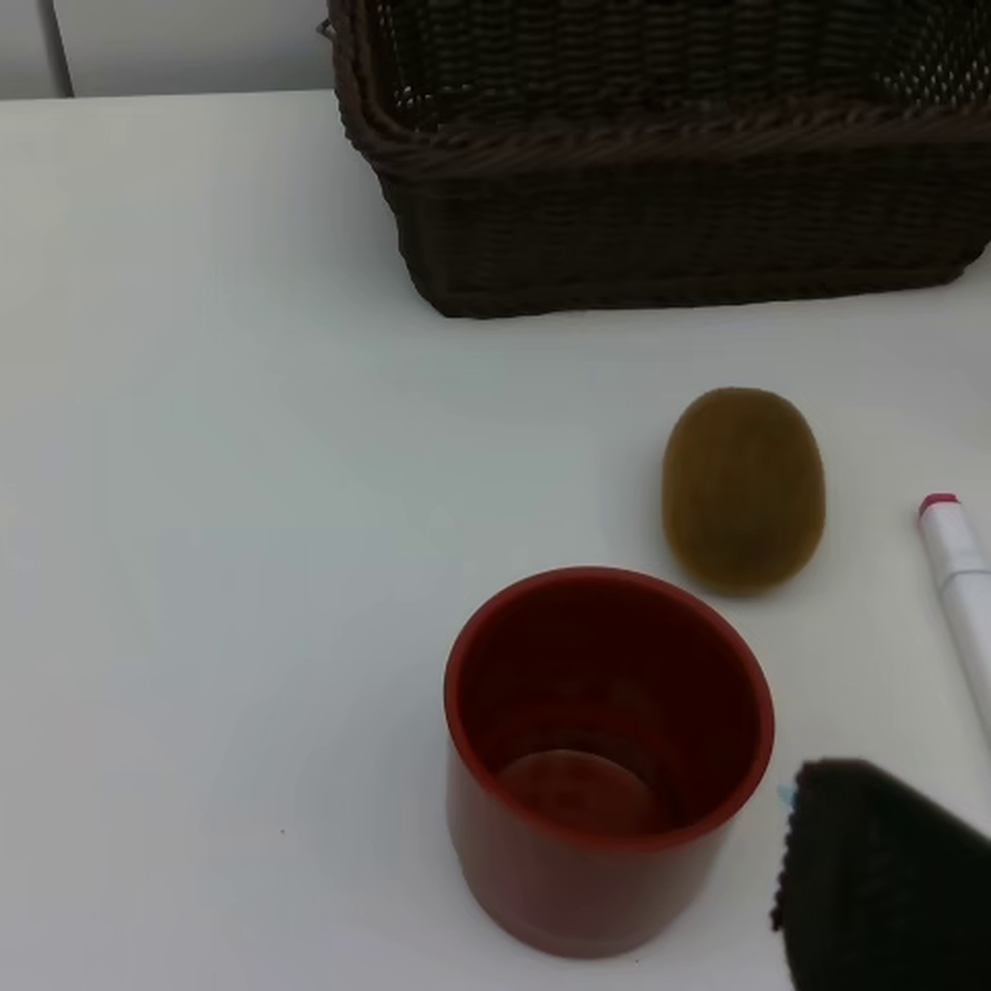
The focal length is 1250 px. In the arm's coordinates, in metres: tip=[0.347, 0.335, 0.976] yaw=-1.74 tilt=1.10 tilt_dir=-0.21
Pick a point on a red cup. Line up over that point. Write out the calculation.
Red cup: pixel (610, 754)
Going straight down, the gripper lands: below the image
Offset right in the image ≈ 0.099 m
Offset up in the image ≈ 0.137 m
Image right, in the arm's axes = (cos(yaw), sin(yaw)) = (cos(-1.74), sin(-1.74)) = (-0.168, -0.986)
Image up, in the arm's axes = (-sin(yaw), cos(yaw)) = (0.986, -0.168)
Move = offset right · image right + offset up · image up = 0.099 · (-0.168, -0.986) + 0.137 · (0.986, -0.168) = (0.118, -0.121) m
Target = tip + move = (0.347, 0.335) + (0.118, -0.121) = (0.465, 0.214) m
Length of the move = √(0.118² + (-0.121)²) = 0.169 m
Lined up before the move (within 0.02 m)? 0.169 ≥ 0.02, so no
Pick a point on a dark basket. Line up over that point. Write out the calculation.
Dark basket: pixel (661, 207)
Going straight down, the gripper lands: below the image
Offset right in the image ≈ 0.136 m
Offset up in the image ≈ 0.344 m
Image right, in the arm's axes = (cos(yaw), sin(yaw)) = (cos(-1.74), sin(-1.74)) = (-0.168, -0.986)
Image up, in the arm's axes = (-sin(yaw), cos(yaw)) = (0.986, -0.168)
Move = offset right · image right + offset up · image up = 0.136 · (-0.168, -0.986) + 0.344 · (0.986, -0.168) = (0.316, -0.192) m
Target = tip + move = (0.347, 0.335) + (0.316, -0.192) = (0.663, 0.143) m
Length of the move = √(0.316² + (-0.192)²) = 0.370 m
Lined up before the move (within 0.02 m)? 0.370 ≥ 0.02, so no
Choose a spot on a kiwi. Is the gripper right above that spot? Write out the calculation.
Kiwi: pixel (742, 486)
Going straight down, the gripper lands: below the image
Offset right in the image ≈ 0.153 m
Offset up in the image ≈ 0.229 m
Image right, in the arm's axes = (cos(yaw), sin(yaw)) = (cos(-1.74), sin(-1.74)) = (-0.168, -0.986)
Image up, in the arm's axes = (-sin(yaw), cos(yaw)) = (0.986, -0.168)
Move = offset right · image right + offset up · image up = 0.153 · (-0.168, -0.986) + 0.229 · (0.986, -0.168) = (0.200, -0.189) m
Target = tip + move = (0.347, 0.335) + (0.200, -0.189) = (0.547, 0.146) m
Length of the move = √(0.200² + (-0.189)²) = 0.275 m
Lined up (within 0.02 m)? 0.275 ≥ 0.02, so no
